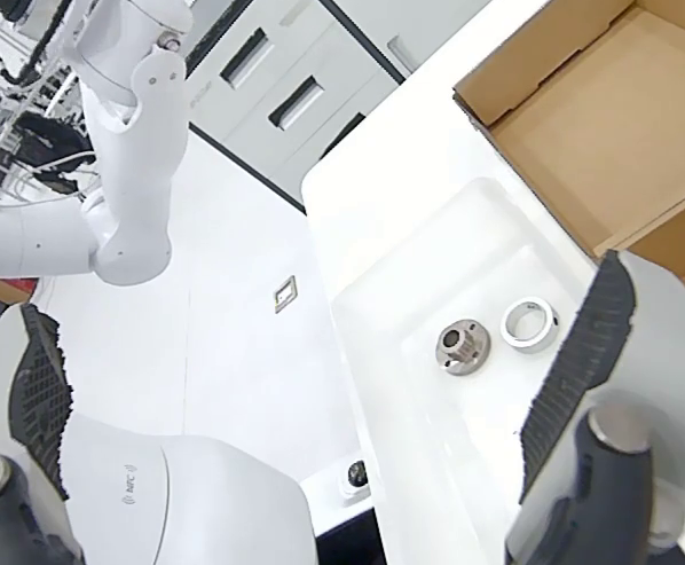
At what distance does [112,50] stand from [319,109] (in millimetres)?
676

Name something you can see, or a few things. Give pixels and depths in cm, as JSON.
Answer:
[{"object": "grey cabinet", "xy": [360, 30], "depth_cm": 102.4}]

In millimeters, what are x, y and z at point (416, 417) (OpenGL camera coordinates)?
(63, -134, -542)

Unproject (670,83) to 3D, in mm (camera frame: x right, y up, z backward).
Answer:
(306, 188, -514)

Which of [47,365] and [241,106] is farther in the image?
[241,106]

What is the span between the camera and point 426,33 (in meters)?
1.058

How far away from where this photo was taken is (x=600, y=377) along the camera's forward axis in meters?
0.083

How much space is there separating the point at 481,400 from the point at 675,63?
0.375 metres

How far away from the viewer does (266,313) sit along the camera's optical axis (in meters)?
2.357

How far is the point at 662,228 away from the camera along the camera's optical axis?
1.272 ft

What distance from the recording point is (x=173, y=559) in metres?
0.483

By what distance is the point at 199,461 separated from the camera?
56.0cm

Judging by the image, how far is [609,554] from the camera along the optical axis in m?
0.065

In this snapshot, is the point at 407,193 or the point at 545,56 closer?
the point at 545,56

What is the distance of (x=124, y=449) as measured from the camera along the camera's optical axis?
20.11 inches

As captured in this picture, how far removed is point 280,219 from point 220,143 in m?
1.544

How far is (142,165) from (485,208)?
33.5cm

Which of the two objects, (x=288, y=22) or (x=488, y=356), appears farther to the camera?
(x=288, y=22)
